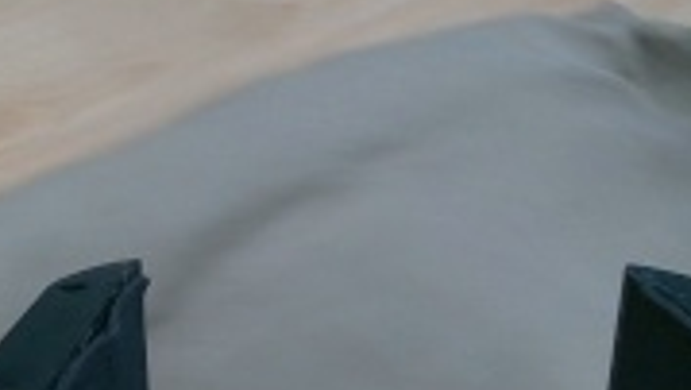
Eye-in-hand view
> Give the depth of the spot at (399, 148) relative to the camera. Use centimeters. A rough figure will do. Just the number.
28
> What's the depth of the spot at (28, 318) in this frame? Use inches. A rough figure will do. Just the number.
3
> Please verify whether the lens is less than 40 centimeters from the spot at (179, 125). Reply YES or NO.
YES
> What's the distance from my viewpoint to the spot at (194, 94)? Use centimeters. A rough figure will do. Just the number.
29
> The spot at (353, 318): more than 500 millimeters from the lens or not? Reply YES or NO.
NO
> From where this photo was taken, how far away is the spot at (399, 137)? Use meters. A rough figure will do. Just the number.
0.28
